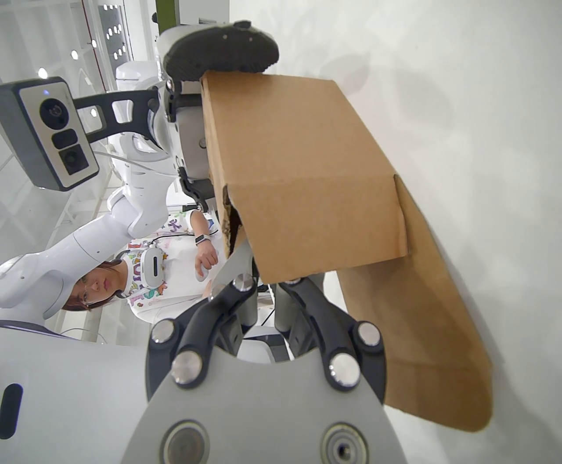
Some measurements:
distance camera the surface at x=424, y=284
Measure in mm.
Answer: I'd estimate 85 millimeters.
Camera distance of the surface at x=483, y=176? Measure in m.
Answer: Approximately 0.062 meters.
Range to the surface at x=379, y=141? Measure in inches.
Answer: The surface at x=379, y=141 sits about 4.0 inches away.
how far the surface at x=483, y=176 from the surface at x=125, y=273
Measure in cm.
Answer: Best guess: 99.9 centimeters.
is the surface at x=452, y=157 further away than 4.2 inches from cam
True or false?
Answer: False
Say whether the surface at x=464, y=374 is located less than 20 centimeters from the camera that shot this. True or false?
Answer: True
